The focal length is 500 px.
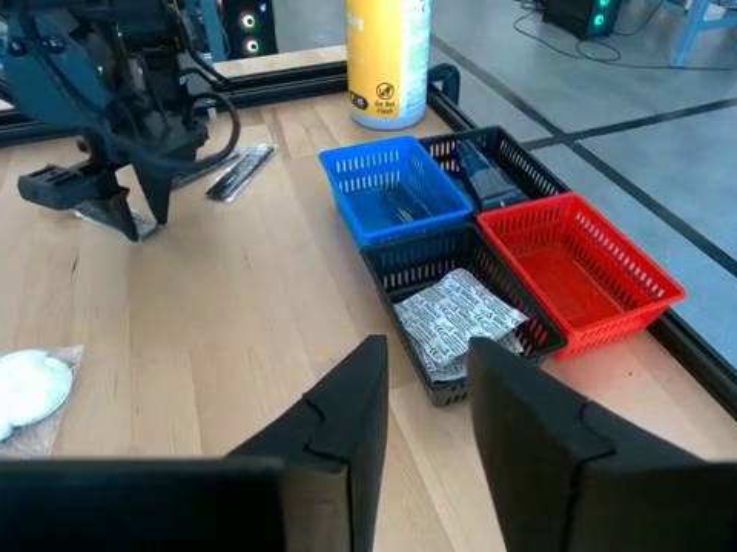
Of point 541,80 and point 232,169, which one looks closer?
point 232,169

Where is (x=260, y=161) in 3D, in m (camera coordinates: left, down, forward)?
(0.137, -0.145, 0.635)

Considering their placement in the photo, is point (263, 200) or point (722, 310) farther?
point (722, 310)

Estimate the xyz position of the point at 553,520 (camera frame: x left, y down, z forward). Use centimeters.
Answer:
(-2.5, 3.3, 6.5)

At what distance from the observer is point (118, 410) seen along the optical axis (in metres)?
0.387

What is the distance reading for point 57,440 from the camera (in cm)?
36.9

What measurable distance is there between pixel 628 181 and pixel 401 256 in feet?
6.302

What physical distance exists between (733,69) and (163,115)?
3.473 m

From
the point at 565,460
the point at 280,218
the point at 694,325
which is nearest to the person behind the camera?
the point at 565,460

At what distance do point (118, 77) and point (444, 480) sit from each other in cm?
39.5

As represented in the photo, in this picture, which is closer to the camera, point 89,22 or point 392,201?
point 89,22

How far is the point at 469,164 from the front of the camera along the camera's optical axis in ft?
1.757

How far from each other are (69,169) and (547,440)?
48.1 cm

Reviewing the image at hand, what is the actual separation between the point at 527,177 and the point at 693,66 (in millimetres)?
3105

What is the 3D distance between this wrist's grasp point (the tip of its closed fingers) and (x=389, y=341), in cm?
32.2

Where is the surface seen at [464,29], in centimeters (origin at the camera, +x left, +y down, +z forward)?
(-65.5, -167.5, 334.5)

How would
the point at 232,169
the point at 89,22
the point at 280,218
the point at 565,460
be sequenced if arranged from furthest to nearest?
the point at 232,169 > the point at 280,218 > the point at 89,22 > the point at 565,460

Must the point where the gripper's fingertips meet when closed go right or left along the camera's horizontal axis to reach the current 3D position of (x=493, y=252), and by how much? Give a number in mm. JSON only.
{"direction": "right", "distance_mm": 95}

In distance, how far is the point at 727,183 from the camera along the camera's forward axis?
1994 mm

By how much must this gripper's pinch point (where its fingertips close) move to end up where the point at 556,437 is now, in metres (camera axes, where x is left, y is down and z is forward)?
(-0.010, 0.003, -0.045)

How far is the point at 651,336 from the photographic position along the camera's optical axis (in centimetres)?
42.2

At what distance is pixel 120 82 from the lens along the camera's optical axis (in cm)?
40.1

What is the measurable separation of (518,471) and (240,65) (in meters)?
0.882

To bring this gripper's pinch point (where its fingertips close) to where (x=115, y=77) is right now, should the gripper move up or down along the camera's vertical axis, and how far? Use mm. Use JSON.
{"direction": "up", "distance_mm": 176}

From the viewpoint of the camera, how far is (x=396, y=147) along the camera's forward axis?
555 millimetres

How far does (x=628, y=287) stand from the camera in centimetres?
43.3

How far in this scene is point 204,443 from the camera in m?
0.365
